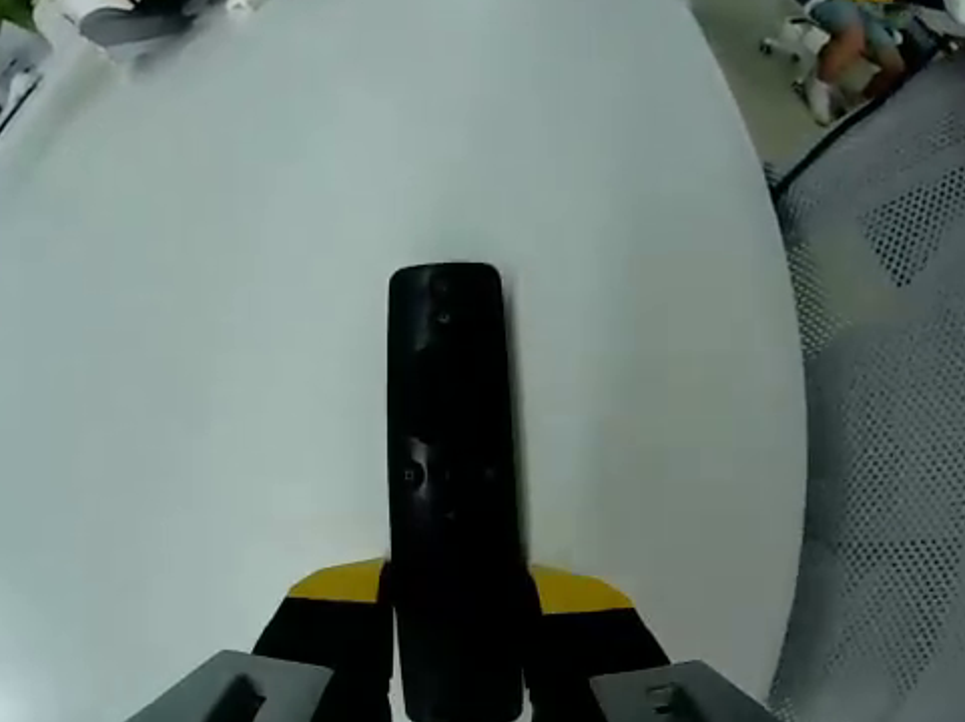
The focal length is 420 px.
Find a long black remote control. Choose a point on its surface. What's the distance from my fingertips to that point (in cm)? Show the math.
Where the fingertips would meet: at (456, 513), depth ≈ 12.4 cm
Long black remote control: at (458, 574), depth ≈ 10.1 cm
Ahead = object depth − fingertip depth = 10.1 − 12.4 = -2.3 cm
Right of the fingertips ≈ 0.1 cm
Down from the fingertips ≈ 0.9 cm
Distance = √(ahead² + right² + down²) = √((-2.3)² + 0.1² + 0.9²) = 2.5 cm
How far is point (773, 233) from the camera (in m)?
0.155
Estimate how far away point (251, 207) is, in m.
0.169
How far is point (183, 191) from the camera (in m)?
0.176
